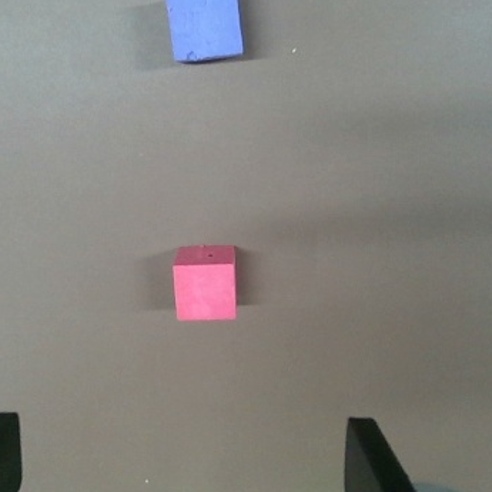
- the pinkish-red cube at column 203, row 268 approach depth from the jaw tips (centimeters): 38.0
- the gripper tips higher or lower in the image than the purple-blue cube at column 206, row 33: lower
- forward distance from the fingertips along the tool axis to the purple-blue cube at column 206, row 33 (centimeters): 33.3
